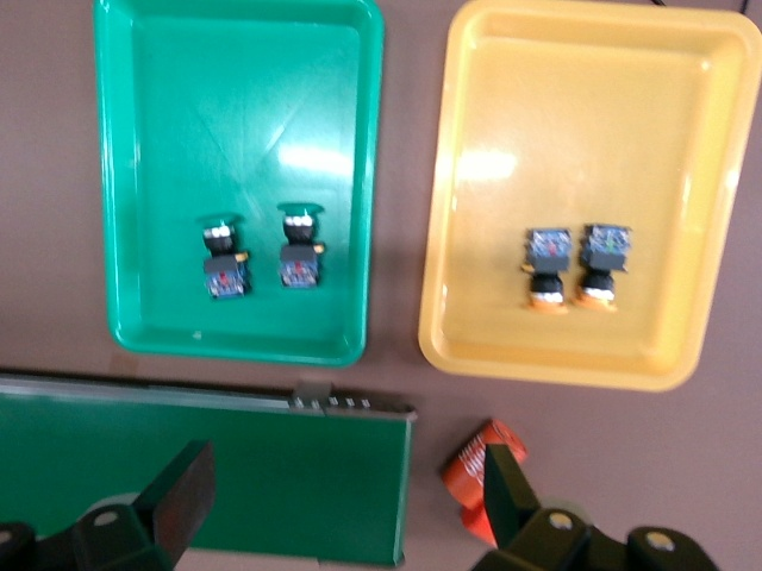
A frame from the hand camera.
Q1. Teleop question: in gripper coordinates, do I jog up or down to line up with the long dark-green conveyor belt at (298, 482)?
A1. Down

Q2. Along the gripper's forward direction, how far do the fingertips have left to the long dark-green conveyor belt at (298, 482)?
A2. 0.245 meters

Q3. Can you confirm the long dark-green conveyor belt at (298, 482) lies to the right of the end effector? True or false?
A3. False

